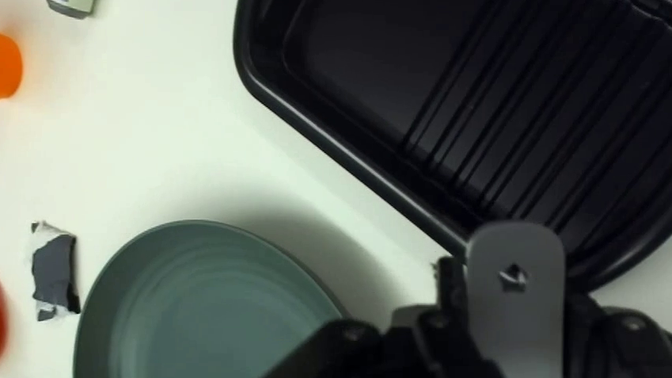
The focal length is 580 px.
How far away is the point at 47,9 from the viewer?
0.485 m

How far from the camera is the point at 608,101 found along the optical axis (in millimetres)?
266

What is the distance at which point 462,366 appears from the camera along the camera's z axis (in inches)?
3.91

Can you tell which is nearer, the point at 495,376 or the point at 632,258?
the point at 495,376

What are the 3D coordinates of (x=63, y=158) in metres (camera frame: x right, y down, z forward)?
(-0.216, -0.024, 0.487)

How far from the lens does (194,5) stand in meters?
0.405

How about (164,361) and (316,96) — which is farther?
(164,361)

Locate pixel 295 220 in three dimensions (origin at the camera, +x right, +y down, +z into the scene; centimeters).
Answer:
(-2.5, 2.0, 36.8)

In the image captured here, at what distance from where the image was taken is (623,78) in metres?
0.262

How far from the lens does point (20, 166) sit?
0.519 meters

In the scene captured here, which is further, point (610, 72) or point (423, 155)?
point (423, 155)

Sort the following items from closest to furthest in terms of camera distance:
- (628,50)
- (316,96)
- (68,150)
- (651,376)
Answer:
(651,376)
(628,50)
(316,96)
(68,150)

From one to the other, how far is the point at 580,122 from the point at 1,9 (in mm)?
477

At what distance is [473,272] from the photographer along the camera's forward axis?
151 mm

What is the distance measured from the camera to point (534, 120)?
28.5cm

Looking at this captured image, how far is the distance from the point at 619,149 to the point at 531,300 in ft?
0.490

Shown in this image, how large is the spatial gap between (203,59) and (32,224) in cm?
22.9

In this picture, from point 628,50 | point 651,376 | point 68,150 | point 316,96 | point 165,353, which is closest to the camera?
point 651,376

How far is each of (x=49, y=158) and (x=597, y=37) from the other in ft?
1.391

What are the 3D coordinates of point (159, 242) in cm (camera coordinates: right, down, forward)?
(-11.4, 3.6, 38.8)

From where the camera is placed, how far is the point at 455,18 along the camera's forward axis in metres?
0.305

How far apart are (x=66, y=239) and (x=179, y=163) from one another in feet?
0.452

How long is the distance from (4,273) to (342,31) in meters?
0.394
